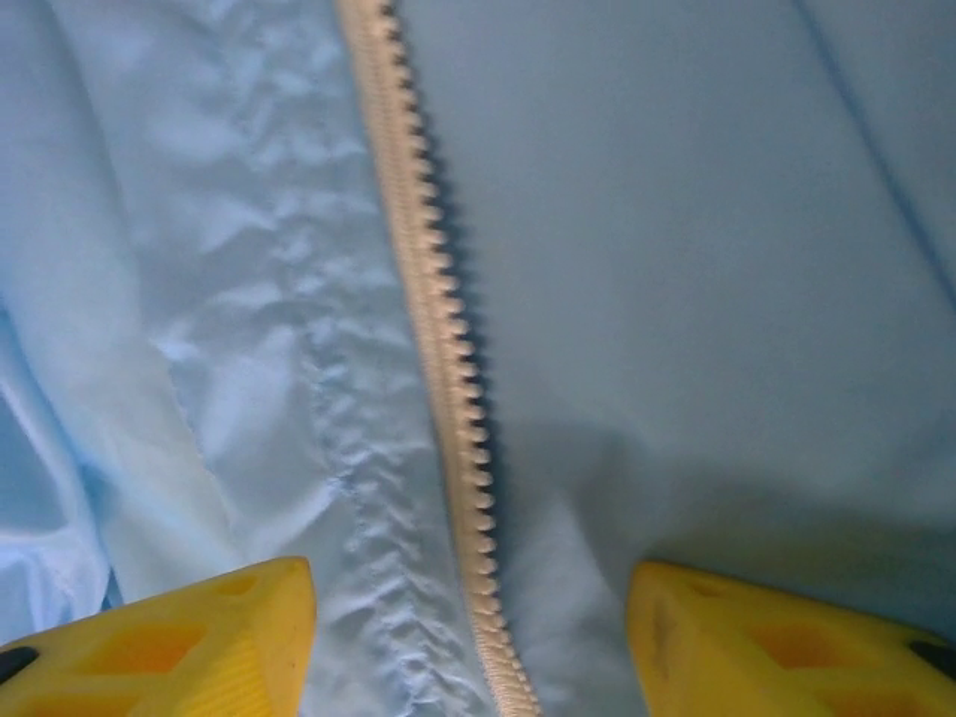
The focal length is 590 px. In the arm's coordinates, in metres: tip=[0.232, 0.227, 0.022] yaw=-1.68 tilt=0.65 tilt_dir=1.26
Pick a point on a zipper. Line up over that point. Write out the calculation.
Zipper: pixel (433, 329)
Where the gripper would land: (488, 580)
Error right in the picture ≈ -0.009 m
Error up in the picture ≈ 0.041 m
Picture right, in the arm's axes = (cos(yaw), sin(yaw)) = (cos(-1.68), sin(-1.68)) = (-0.109, -0.994)
Picture up, in the arm's axes = (-sin(yaw), cos(yaw)) = (0.994, -0.109)
Move = error right * picture right + error up * picture up = -0.009 * (-0.109, -0.994) + 0.041 * (0.994, -0.109) = (0.042, 0.004) m
Goal = tip + move = (0.232, 0.227) + (0.042, 0.004) = (0.274, 0.231) m
Distance to move = sqrt(0.042^2 + 0.004^2) = 0.042 m
Lined up to begin with (within 0.02 m)? 0.042 >= 0.02, so no
